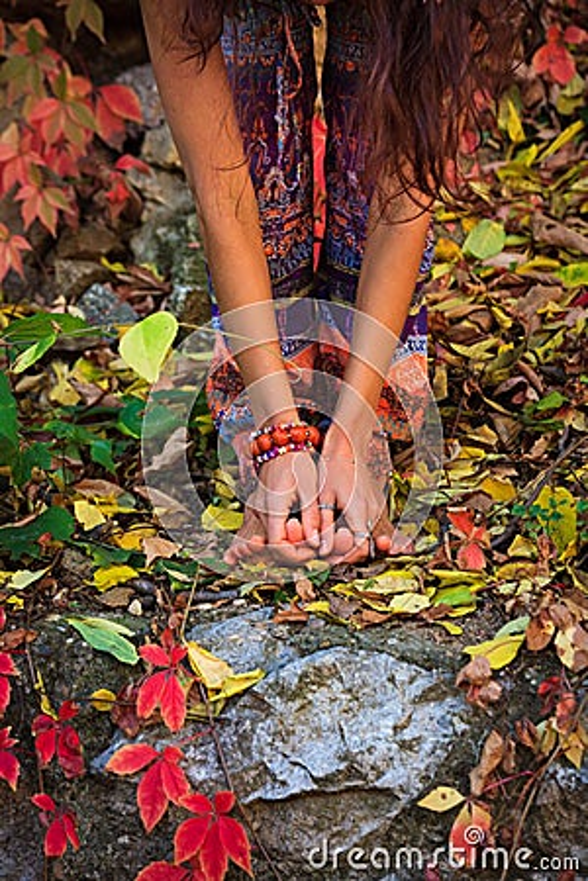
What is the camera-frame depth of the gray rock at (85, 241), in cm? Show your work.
Opposite edges: (56, 244), (123, 246)
Physical size across the view ≈ 8.3 cm
Apparent size = √((123 − 56)² + (246 − 244)²) = 67 px
Focal length ≈ 2060 px
Distance = focal length × physical size ÷ apparent size = 2060 × 8.3 ÷ 67 = 255.2 cm
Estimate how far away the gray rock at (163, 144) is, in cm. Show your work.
Opposite edges: (166, 124), (166, 169)
Physical size across the view ≈ 5.8 cm
Apparent size = 169 − 124 = 45 px
Distance = focal length × physical size ÷ apparent size = 2060 × 5.8 ÷ 45 = 265.5 cm
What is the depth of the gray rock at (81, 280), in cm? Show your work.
Opposite edges: (54, 274), (109, 274)
Physical size across the view ≈ 6.7 cm
Apparent size = 109 − 54 = 55 px
Distance = focal length × physical size ÷ apparent size = 2060 × 6.7 ÷ 55 = 250.9 cm
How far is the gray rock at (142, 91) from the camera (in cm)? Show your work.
Opposite edges: (132, 67), (149, 128)
Physical size across the view ≈ 8.1 cm
Apparent size = √((149 − 132)² + (128 − 67)²) = 63 px
Distance = focal length × physical size ÷ apparent size = 2060 × 8.1 ÷ 63 = 264.9 cm
